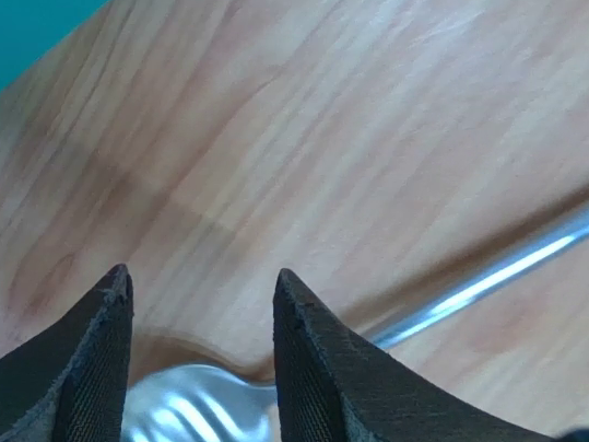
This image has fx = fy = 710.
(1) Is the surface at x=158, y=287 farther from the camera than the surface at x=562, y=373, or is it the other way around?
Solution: The surface at x=562, y=373
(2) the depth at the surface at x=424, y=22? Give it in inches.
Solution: About 6.3 inches
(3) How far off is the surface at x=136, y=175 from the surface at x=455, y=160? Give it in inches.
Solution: About 3.0 inches
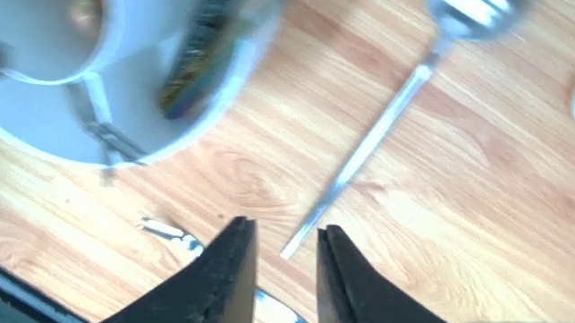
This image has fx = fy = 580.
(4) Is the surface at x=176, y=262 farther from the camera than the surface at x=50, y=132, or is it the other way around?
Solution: The surface at x=176, y=262
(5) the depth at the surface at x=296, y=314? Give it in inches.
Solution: About 14.9 inches
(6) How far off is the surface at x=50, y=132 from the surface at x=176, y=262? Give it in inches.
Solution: About 5.8 inches
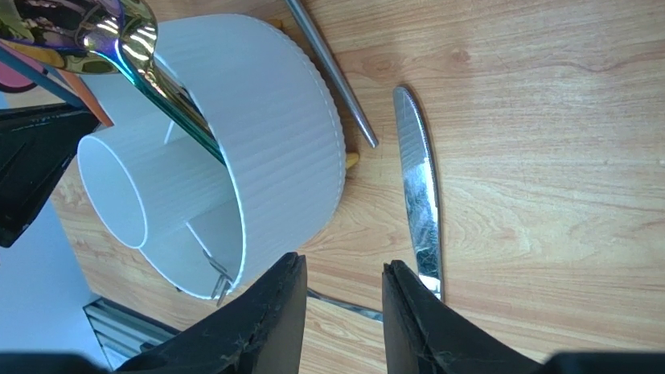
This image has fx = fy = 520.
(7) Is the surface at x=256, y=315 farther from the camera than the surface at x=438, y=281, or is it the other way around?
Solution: The surface at x=438, y=281
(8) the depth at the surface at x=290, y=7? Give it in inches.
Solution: About 11.4 inches
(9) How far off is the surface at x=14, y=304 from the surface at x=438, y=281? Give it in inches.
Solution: About 28.6 inches
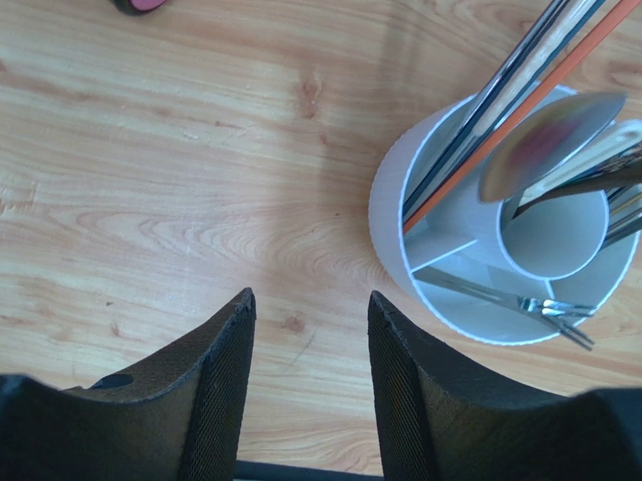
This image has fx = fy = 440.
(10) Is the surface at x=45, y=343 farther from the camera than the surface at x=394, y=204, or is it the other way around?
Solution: The surface at x=45, y=343
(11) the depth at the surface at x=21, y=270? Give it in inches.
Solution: About 11.9 inches
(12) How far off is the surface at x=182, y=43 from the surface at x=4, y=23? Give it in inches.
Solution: About 4.6 inches
